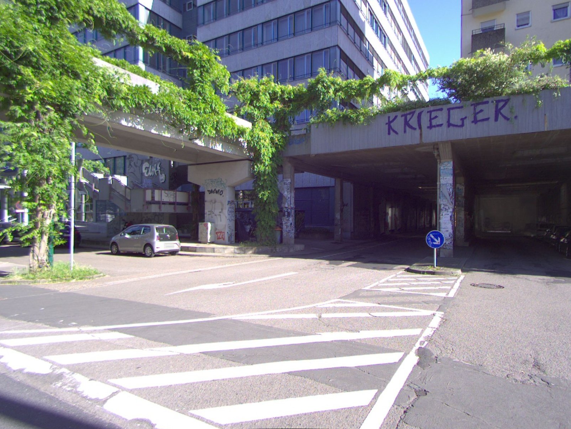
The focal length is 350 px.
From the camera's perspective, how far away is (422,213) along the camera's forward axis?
58.2 m

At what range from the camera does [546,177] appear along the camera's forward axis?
30075 millimetres

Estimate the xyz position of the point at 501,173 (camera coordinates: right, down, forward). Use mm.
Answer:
(17205, -3137, 27681)

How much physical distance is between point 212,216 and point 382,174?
579 inches

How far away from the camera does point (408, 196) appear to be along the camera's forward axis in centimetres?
4902

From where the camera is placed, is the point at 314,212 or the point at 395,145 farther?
the point at 314,212

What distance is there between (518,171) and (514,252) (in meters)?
11.0

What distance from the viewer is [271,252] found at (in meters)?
17.8

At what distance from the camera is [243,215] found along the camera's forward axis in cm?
2843

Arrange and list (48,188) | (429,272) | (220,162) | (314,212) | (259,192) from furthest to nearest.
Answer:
(314,212) → (220,162) → (259,192) → (429,272) → (48,188)

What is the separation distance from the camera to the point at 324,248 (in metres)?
21.7

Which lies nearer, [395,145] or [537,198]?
[395,145]

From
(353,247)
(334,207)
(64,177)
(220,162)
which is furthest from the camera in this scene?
(334,207)

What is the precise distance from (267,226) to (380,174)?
13192mm

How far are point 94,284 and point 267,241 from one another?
32.6 feet

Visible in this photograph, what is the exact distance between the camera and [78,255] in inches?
643

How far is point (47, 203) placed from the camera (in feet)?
31.4

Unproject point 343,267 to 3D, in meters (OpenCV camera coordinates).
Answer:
(2.13, 1.87, 12.85)

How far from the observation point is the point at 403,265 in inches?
520

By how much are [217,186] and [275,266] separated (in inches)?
307

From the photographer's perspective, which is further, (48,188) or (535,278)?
(535,278)

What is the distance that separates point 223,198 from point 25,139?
34.9ft

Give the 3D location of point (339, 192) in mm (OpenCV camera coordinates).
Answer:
(4057, -1601, 26234)
